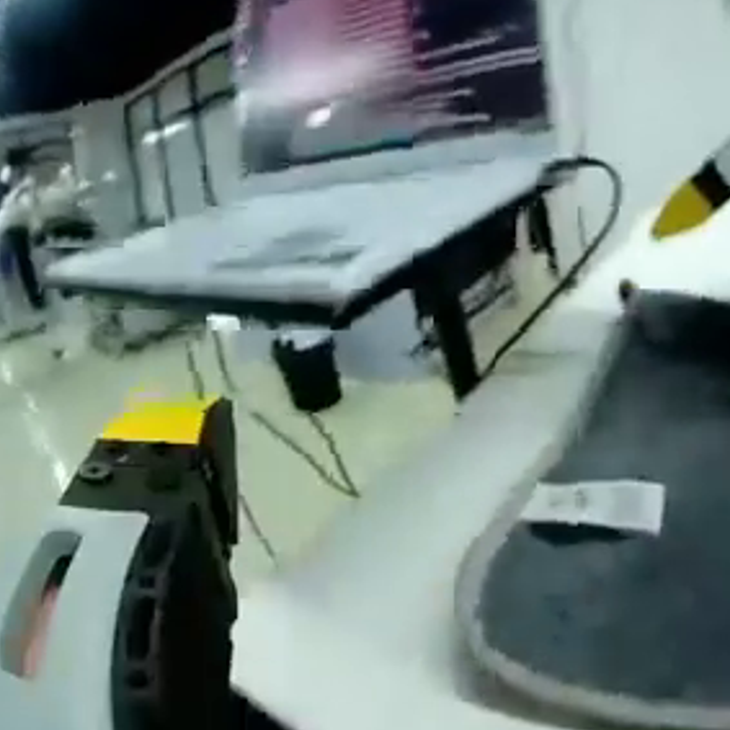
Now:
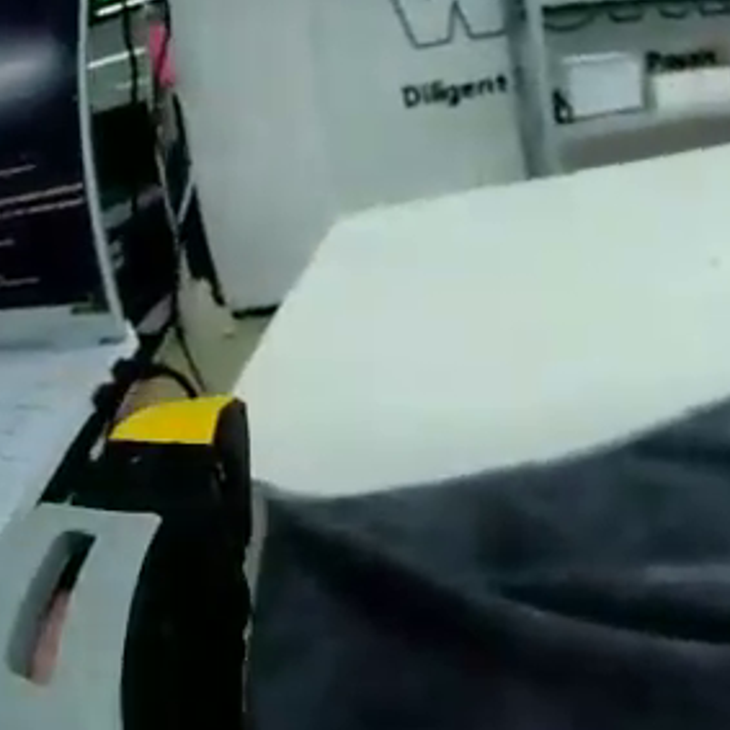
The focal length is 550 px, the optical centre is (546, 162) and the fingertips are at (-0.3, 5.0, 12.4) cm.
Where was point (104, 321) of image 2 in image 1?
[546, 138]
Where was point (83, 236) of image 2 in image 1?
[536, 81]
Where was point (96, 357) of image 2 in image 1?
[536, 159]
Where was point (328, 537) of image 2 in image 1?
[693, 306]
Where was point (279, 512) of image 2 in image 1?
[654, 298]
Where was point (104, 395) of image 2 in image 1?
[548, 169]
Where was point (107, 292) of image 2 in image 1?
[552, 118]
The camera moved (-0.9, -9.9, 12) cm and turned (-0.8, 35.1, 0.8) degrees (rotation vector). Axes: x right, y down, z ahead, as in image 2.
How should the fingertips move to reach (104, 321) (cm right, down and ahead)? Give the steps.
In image 1: (546, 138)
Lens distortion: too large to triangulate
Estimated depth ≈ 19.2 cm
Right of the camera ≈ -21.3 cm
Down from the camera ≈ 7.6 cm
Offset = (right, down, depth) - fingertips = (-21.3, 7.6, 19.2) - (-0.3, 5.0, 12.4) = (-21.0, 2.6, 6.8) cm
Between the fingers? no
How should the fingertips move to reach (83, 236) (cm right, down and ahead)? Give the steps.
In image 1: (536, 81)
Lens distortion: too large to triangulate
Estimated depth ≈ 19.0 cm
Right of the camera ≈ -22.0 cm
Down from the camera ≈ 3.5 cm
Offset = (right, down, depth) - fingertips = (-22.0, 3.5, 19.0) - (-0.3, 5.0, 12.4) = (-21.7, -1.5, 6.6) cm
Between the fingers? no
